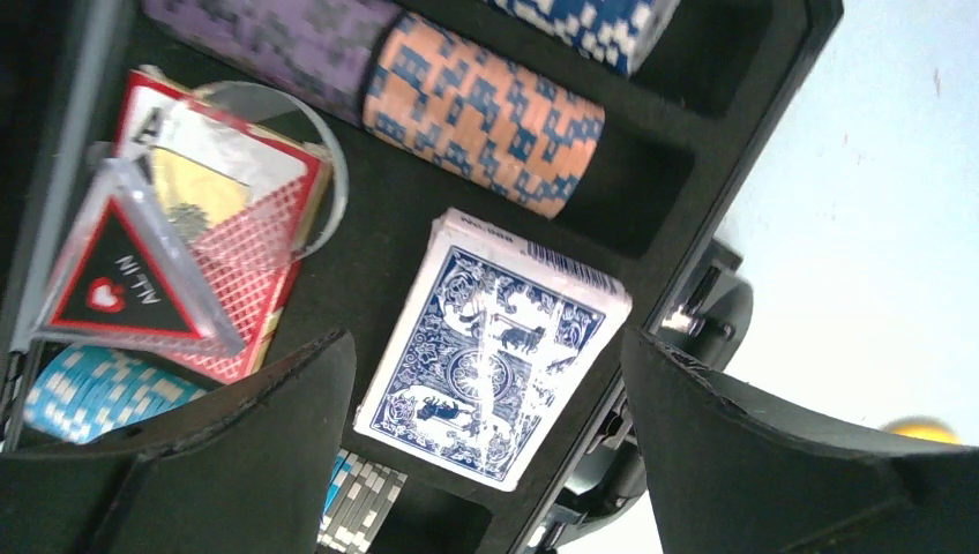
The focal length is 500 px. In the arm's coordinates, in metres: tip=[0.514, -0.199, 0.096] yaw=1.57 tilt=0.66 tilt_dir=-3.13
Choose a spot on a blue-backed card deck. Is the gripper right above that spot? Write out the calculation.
Blue-backed card deck: at (515, 314)
Where the gripper would land: (488, 316)
Error right in the picture ≈ 0.009 m
Error up in the picture ≈ 0.001 m
Picture right, in the arm's axes = (cos(yaw), sin(yaw)) = (cos(1.57), sin(1.57)) = (0.001, 1.000)
Picture up, in the arm's axes = (-sin(yaw), cos(yaw)) = (-1.000, 0.001)
Move = error right * picture right + error up * picture up = 0.009 * (0.001, 1.000) + 0.001 * (-1.000, 0.001) = (-0.001, 0.009) m
Goal = tip + move = (0.514, -0.199) + (-0.001, 0.009) = (0.513, -0.190) m
Length of the move = sqrt((-0.001)^2 + 0.009^2) = 0.009 m
Lined up (within 0.02 m)? 0.009 < 0.02, so yes
